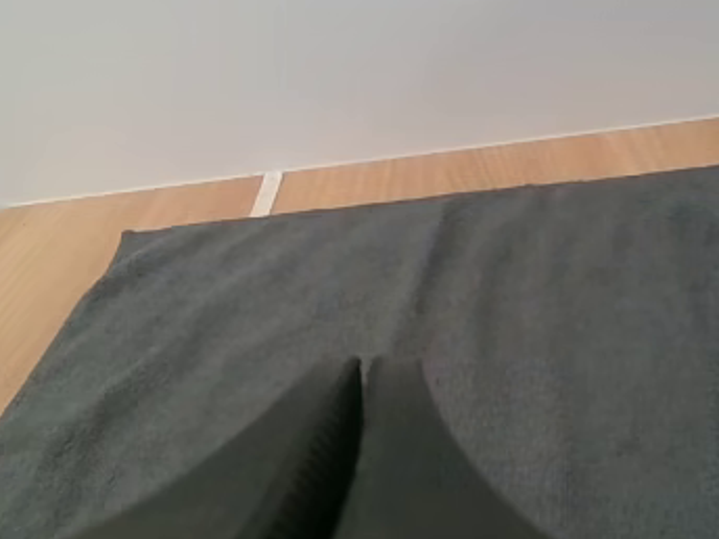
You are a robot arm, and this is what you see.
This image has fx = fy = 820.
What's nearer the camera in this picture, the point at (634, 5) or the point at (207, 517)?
the point at (207, 517)
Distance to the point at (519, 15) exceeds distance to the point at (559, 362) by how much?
0.118 m
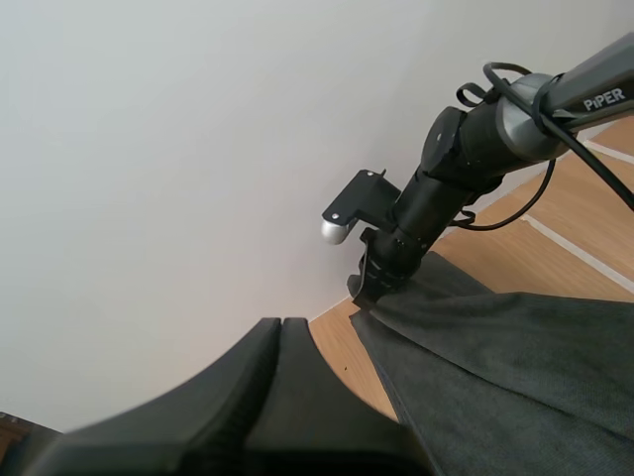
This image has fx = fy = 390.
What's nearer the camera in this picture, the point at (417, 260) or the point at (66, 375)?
the point at (417, 260)
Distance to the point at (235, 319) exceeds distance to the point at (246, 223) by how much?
0.084 m
